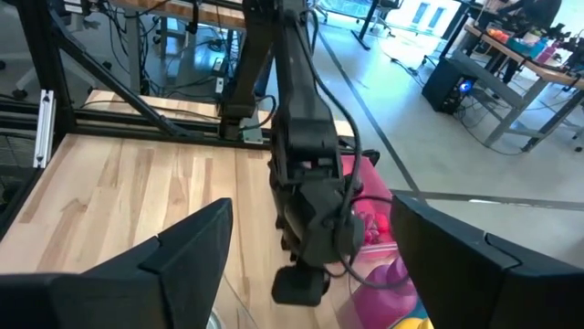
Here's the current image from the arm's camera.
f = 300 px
(1) depth of the spot at (485, 205)
Measure in centimetres. Digits only.
Solution: 234
(2) Is the spot at (476, 159) nearer the camera than the spot at (579, 143) is?
Solution: Yes
(3) Tell me which of the spot at (36, 163) and the spot at (558, 102) is more distant from the lens.
Solution: spot at (558, 102)
(4) Can you estimate how far the spot at (558, 102) is from the spot at (36, 163) in centimetres? Digits only.
Solution: 501
(5) The spot at (287, 101) is how far from the camera in centimetres? Digits only.
Solution: 34
